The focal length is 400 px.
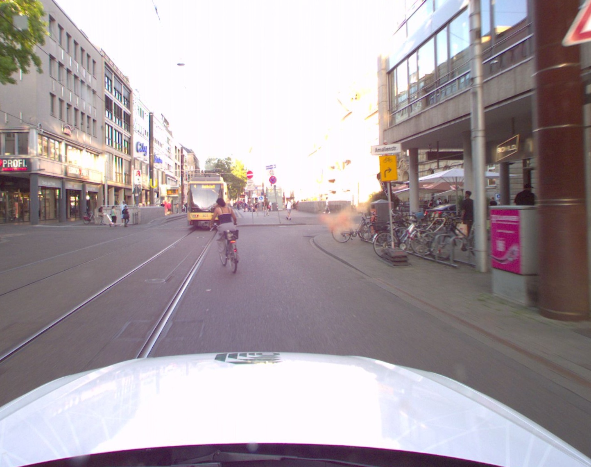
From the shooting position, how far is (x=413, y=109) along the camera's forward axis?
16.8 meters

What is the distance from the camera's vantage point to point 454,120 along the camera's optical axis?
13.0 m

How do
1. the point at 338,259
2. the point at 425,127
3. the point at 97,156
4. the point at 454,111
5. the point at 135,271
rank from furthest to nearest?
the point at 97,156 → the point at 425,127 → the point at 454,111 → the point at 338,259 → the point at 135,271

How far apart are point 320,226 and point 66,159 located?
80.6 ft

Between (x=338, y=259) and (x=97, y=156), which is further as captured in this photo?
(x=97, y=156)

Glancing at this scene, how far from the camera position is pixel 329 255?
1245 cm

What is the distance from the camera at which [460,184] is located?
3988 cm

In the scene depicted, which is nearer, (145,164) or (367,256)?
(367,256)

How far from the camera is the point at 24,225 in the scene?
2783 cm

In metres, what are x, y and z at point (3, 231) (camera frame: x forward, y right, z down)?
(24.78, -20.05, -0.08)

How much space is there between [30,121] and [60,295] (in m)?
27.8

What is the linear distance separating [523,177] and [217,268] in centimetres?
3682

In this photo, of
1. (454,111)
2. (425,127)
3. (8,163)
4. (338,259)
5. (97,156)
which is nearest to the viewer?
(338,259)

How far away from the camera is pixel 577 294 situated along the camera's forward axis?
18.4 ft

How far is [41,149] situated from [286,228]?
21028 mm

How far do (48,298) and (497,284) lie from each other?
7.32m

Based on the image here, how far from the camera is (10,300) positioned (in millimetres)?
6113

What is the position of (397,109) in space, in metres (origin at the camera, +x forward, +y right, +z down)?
(17.70, 4.28, -5.36)

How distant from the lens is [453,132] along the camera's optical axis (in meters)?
14.9

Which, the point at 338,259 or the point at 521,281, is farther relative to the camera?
the point at 338,259

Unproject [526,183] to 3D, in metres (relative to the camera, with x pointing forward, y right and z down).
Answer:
(38.53, 20.27, -4.61)

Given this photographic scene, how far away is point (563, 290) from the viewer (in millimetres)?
5643

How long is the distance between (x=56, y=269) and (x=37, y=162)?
23.6 metres
